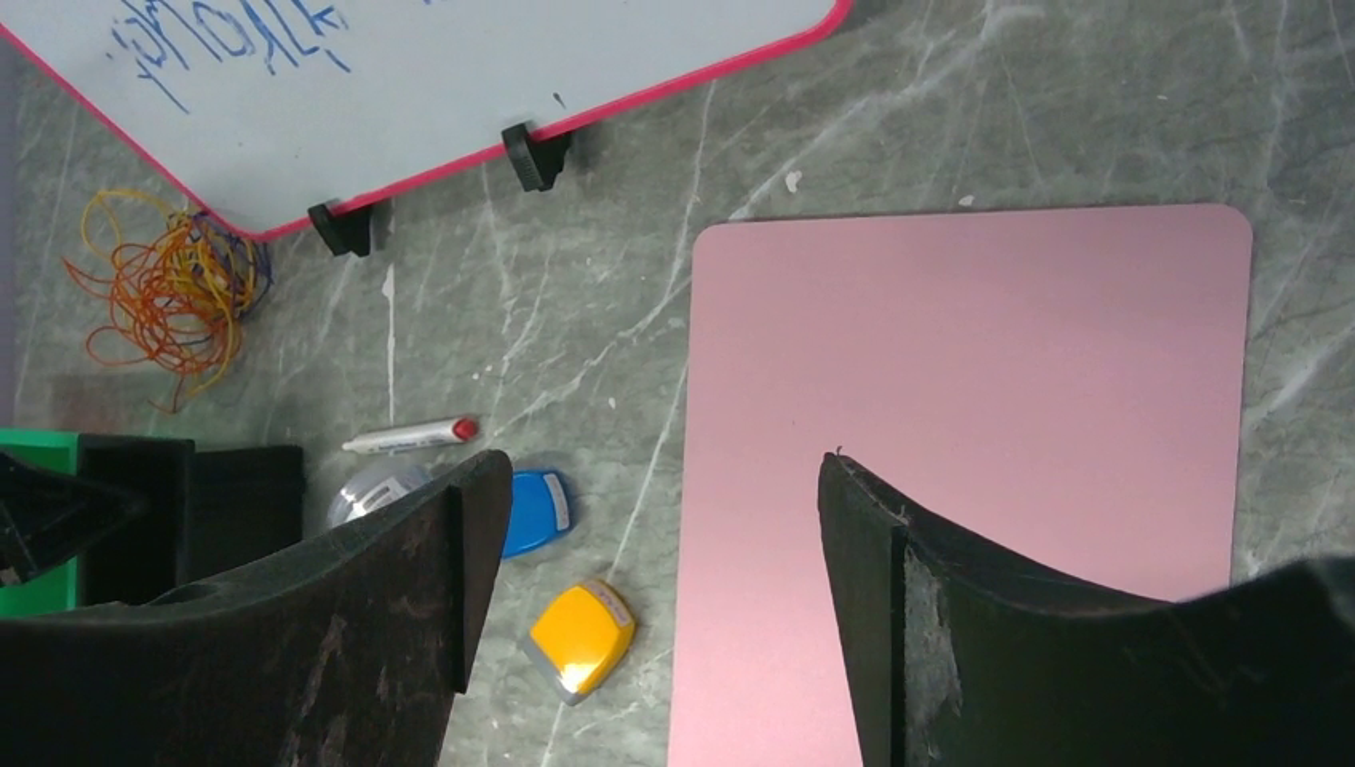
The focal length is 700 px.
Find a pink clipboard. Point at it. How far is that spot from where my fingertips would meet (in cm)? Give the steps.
Where the fingertips would meet: pixel (663, 467), depth ≈ 14.9 cm
Pink clipboard: pixel (999, 350), depth ≈ 27.8 cm
Forward = object depth - fingertip depth = 27.8 - 14.9 = 12.9 cm
Right of the fingertips ≈ 13.0 cm
Down from the fingertips ≈ -3.1 cm
Distance = √(forward² + right² + down²) = √(12.9² + 13.0² + (-3.1)²) = 18.6 cm
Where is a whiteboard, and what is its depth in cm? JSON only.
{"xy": [298, 104], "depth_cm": 35.7}
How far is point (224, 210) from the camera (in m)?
0.433
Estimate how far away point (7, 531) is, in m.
0.377
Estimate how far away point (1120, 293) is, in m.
0.260
